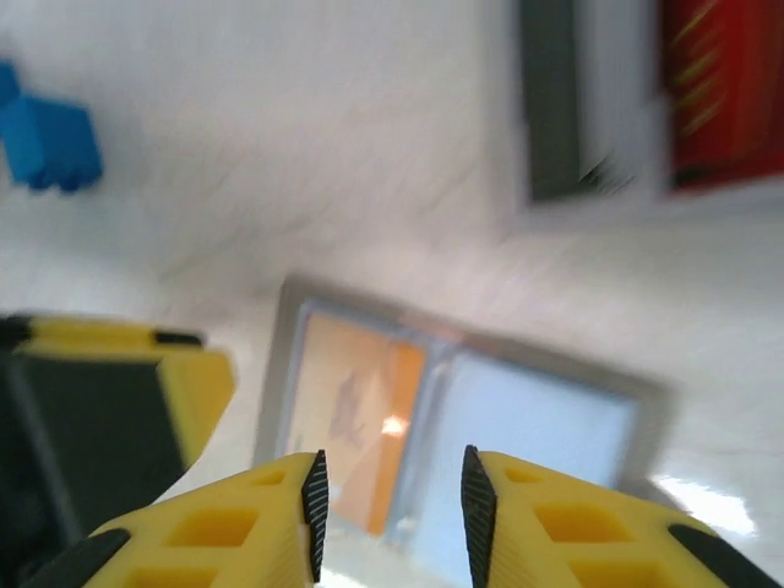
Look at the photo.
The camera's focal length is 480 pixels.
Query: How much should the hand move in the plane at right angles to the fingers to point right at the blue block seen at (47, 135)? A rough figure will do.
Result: left by 17 centimetres, then up by 4 centimetres
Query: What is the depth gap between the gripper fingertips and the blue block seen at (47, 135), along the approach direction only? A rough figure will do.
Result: approx. 18 centimetres
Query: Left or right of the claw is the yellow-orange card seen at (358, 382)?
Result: left
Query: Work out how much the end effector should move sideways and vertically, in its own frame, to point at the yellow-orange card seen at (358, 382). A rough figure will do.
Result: left by 1 centimetre, then down by 5 centimetres
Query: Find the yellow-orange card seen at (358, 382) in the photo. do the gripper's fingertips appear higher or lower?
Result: lower
